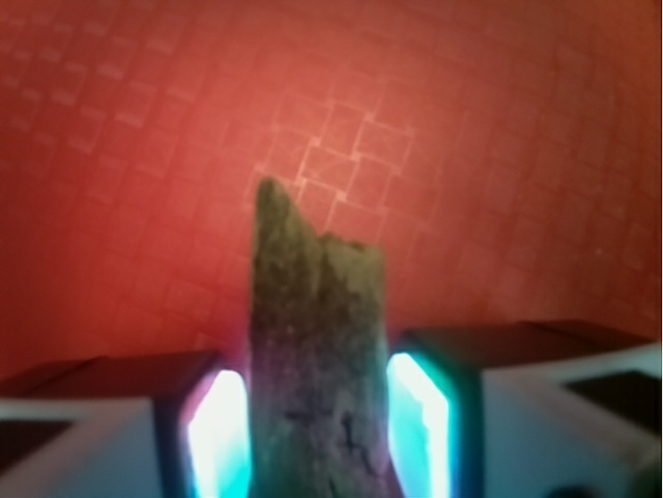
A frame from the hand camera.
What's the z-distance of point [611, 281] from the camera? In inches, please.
About 2.4 inches.
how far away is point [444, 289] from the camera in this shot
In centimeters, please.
About 6.2 centimeters.
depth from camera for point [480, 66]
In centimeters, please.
About 6.3 centimeters.
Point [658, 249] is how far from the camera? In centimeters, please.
About 6.2 centimeters.
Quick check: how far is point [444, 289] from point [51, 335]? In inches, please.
About 3.0 inches.
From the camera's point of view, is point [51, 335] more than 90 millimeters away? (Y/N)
N.
